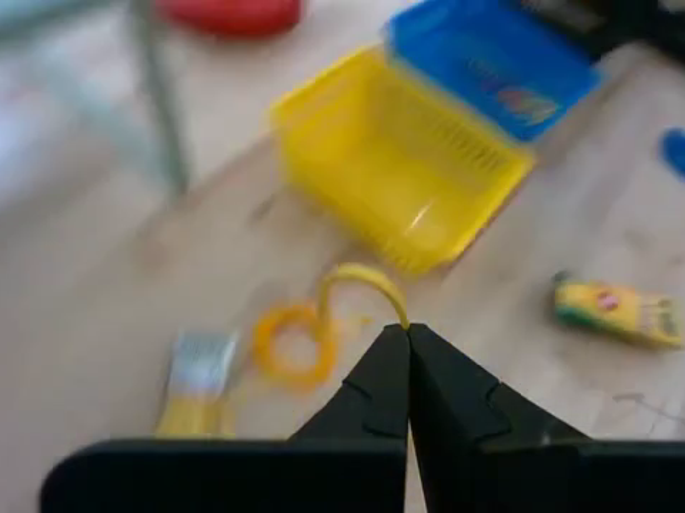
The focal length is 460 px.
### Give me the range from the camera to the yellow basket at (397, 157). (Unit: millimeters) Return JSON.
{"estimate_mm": 366}

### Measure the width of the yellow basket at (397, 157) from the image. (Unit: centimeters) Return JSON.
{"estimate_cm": 15}

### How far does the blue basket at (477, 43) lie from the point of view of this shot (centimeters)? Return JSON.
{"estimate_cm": 43}

